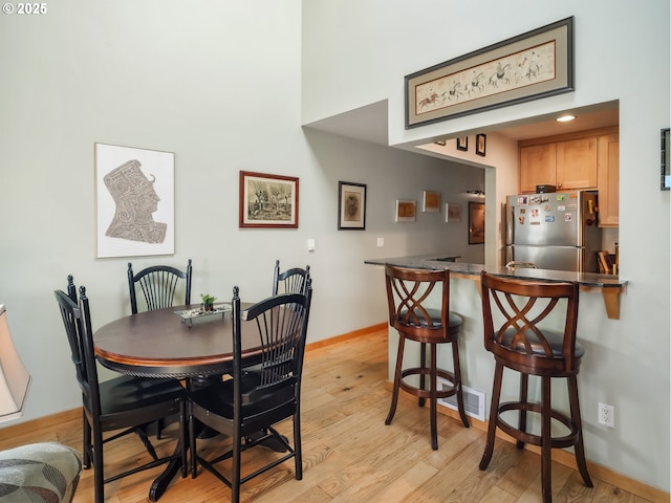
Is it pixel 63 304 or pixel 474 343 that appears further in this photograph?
pixel 474 343

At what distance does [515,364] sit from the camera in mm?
1818

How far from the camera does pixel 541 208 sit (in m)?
3.94

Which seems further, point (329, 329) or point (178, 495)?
point (329, 329)

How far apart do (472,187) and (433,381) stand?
176 inches

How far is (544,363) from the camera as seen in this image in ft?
5.68

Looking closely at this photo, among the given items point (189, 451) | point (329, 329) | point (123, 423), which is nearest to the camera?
point (123, 423)

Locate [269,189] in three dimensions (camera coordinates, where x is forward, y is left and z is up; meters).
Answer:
(3.51, 0.62, 0.59)

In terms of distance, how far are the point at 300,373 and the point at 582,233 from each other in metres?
3.31

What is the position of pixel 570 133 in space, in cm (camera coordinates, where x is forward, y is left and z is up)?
(426, -268, 135)

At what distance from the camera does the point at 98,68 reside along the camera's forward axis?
8.39 feet

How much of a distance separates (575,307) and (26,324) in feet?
10.2

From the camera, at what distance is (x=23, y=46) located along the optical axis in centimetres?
229

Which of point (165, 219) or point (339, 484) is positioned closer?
point (339, 484)

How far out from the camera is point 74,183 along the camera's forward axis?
2.48 m

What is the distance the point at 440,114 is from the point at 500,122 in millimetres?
406

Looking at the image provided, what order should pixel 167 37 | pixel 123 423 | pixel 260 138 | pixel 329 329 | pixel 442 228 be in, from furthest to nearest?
pixel 442 228
pixel 329 329
pixel 260 138
pixel 167 37
pixel 123 423

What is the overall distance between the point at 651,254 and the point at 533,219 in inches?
91.9

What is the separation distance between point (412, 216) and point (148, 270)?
332 centimetres

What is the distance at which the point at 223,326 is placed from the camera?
2094 mm

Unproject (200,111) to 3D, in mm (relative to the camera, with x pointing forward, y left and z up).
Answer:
(3047, 1099, 1141)

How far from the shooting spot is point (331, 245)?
410 cm

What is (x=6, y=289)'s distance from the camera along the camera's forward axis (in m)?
2.28
